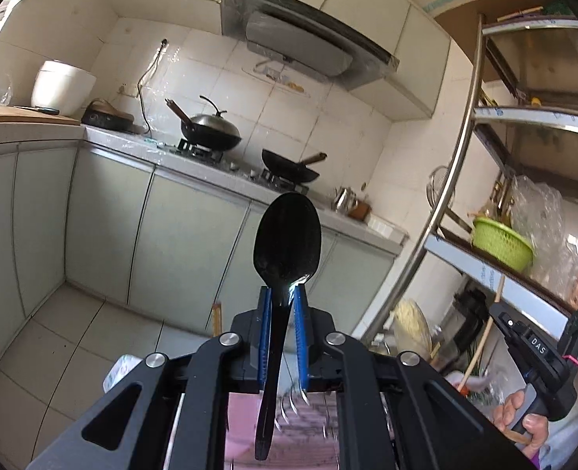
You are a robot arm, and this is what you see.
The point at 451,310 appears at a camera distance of 24 inches.
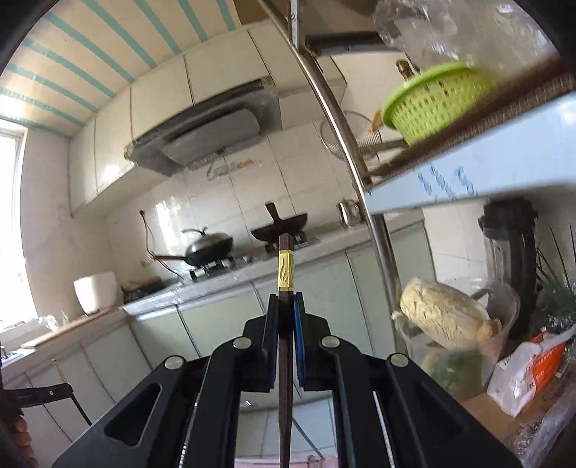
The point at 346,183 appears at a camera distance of 54 inches.
